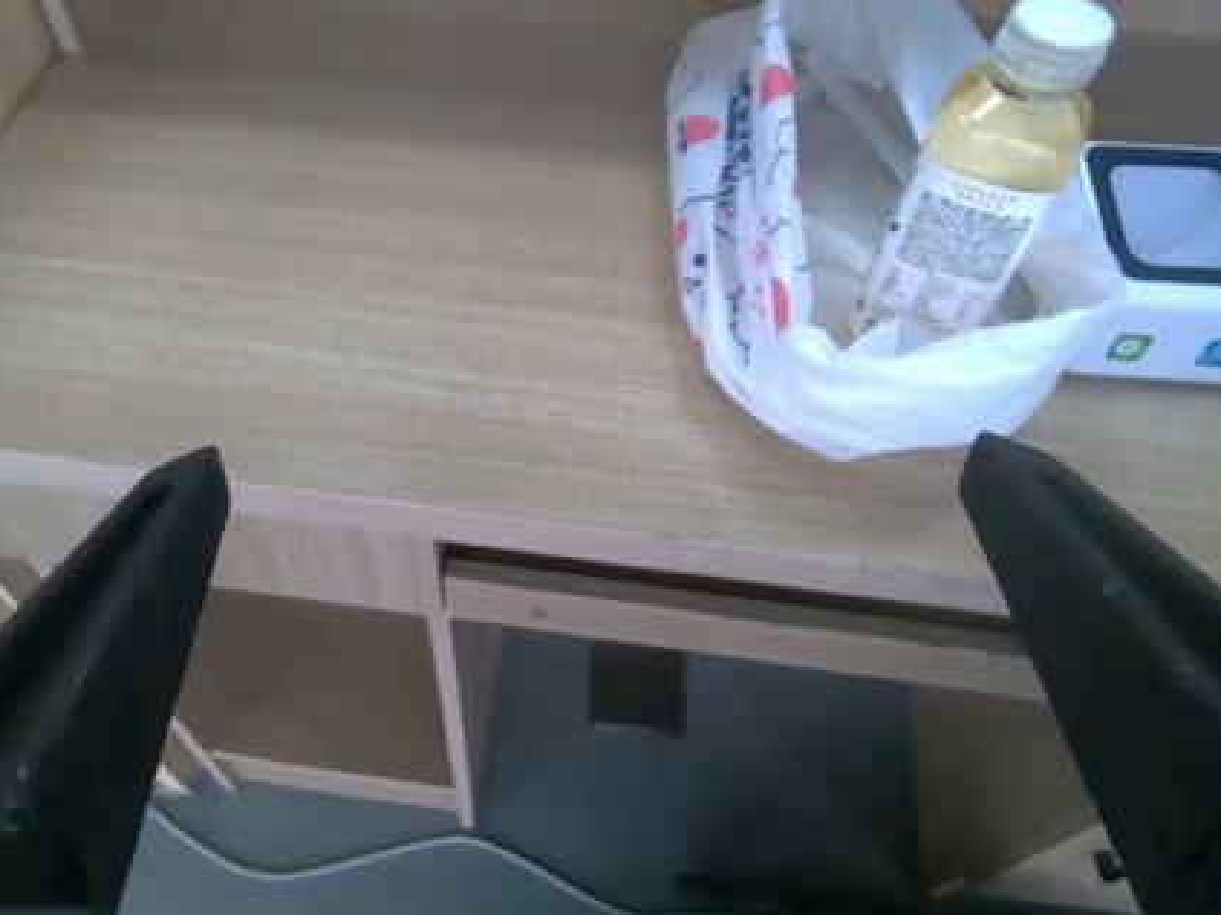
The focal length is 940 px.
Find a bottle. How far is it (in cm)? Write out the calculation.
Pixel: (1000, 163)
Opposite edges: (926, 146), (1045, 199)
Span in the image = sqrt((1045 - 926)**2 + (199 - 146)**2) = 130 px
Actual span ~ 5.3 cm
Depth = focal length * actual span / span in the image = 940 * 5.3 / 130 = 38.3 cm
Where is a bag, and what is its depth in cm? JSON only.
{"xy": [780, 212], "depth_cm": 42.6}
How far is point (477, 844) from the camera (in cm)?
102.4
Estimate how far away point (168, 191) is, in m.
0.551
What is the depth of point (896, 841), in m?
1.022
